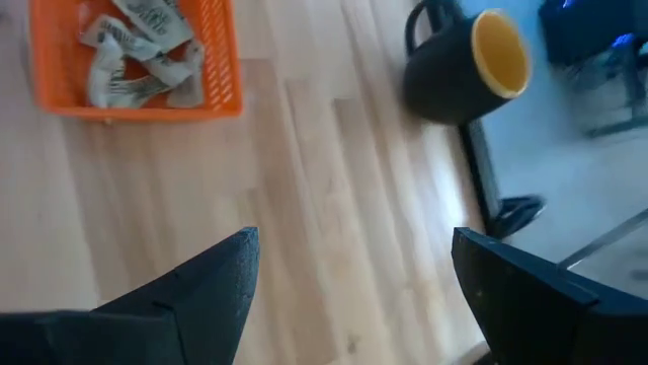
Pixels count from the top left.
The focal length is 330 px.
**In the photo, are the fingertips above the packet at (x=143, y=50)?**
No.

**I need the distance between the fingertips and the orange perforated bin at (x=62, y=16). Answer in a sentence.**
It's 271mm.

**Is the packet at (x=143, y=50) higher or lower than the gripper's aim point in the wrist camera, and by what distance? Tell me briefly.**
63mm up in the tool frame.

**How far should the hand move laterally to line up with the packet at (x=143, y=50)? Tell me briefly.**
Maybe 141mm to the left.

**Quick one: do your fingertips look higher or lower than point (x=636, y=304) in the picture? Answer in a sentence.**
In the picture, the fingertips appear higher than point (x=636, y=304).

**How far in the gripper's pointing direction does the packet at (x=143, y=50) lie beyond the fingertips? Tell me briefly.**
152mm forward.

